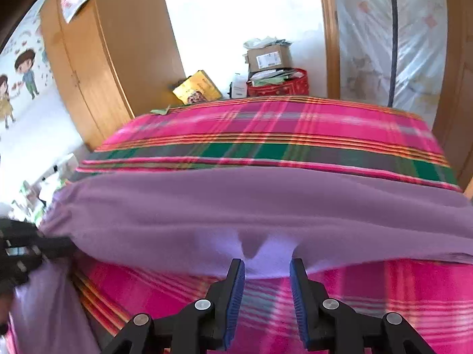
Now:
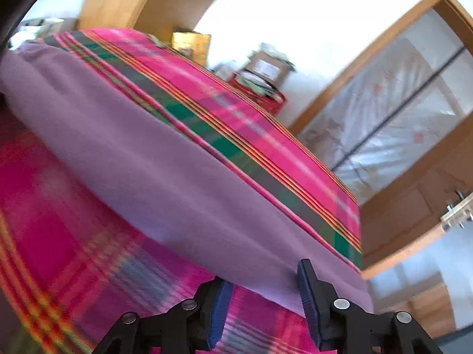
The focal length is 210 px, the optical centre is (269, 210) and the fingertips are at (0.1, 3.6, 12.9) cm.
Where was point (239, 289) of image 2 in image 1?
[338, 269]
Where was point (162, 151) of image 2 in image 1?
[217, 194]
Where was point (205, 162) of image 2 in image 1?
[259, 175]
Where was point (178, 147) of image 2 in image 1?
[230, 180]
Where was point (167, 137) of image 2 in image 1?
[217, 178]
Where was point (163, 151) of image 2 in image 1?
[218, 193]
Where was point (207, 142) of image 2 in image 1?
[254, 157]
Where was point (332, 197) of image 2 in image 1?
[394, 129]
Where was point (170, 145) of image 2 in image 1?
[222, 182]
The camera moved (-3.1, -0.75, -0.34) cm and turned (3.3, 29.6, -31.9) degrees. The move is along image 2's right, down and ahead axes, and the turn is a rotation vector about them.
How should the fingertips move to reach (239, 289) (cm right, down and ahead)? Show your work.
Match in image 1: (338, 269)
Lens distortion: small
Corrected for the turn = (338, 269) rotated by (-3.3, -29.6, 31.9) degrees = (186, 281)
Disparity in x = 186 - 239 = -53 px
Pixels from centre = 186 - 269 = -83 px
Depth = (focal length × move right - pixels from centre × move ahead) / disparity = (210 × (-3.1) - (-83) × (-0.34)) / (-53) = (-651 - 28.22) / (-53) = -679.22 / (-53) = 12.8 cm
Right of the camera ≈ -2.0 cm
Down from the camera ≈ 5.2 cm
From the fingertips = (right, down, depth) - fingertips = (-2.0, 5.2, 12.8) - (0.1, 3.6, 12.9) = (-2.1, 1.6, -0.1) cm
If I closed now, would that point be between the fingertips? maybe
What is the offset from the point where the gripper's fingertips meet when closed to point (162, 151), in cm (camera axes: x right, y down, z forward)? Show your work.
Match in image 1: (217, 194)
Lens distortion: too large to triangulate
Estimated depth ≈ 13.6 cm
Right of the camera ≈ -7.9 cm
Down from the camera ≈ -4.4 cm
From the fingertips = (right, down, depth) - fingertips = (-7.9, -4.4, 13.6) - (0.1, 3.6, 12.9) = (-8.0, -8.0, 0.7) cm
If I closed now, would that point be between the fingertips? no
